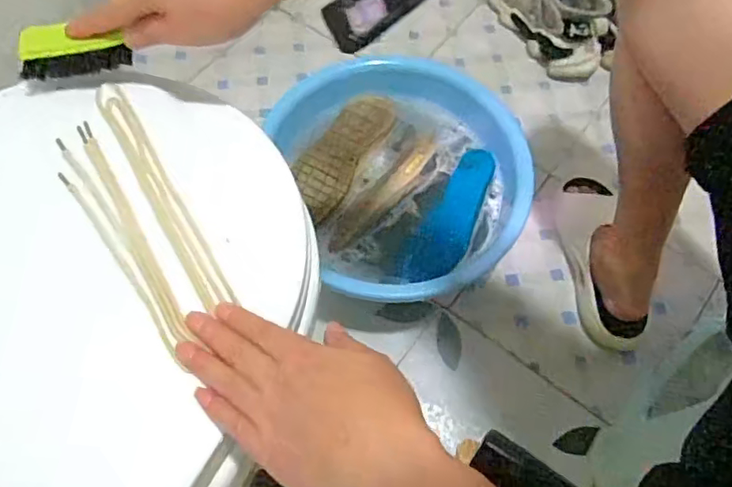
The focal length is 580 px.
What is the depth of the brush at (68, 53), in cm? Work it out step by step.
Edge pixels: (18, 60), (131, 49)
Physical span parallel to the image plane: about 8.9 cm
Span in pixels = sqrt((131 - 18)^2 + (60 - 49)^2) = 114 px
Depth = focal length * physical span / span in pixels = 580 * 8.9 / 114 = 45.3 cm
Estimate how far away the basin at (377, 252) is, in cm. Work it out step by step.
Edge pixels: (268, 135), (525, 135)
Physical span parallel to the image plane: about 38.5 cm
Span in pixels = 525 - 268 = 257 px
Depth = focal length * physical span / span in pixels = 580 * 38.5 / 257 = 86.9 cm
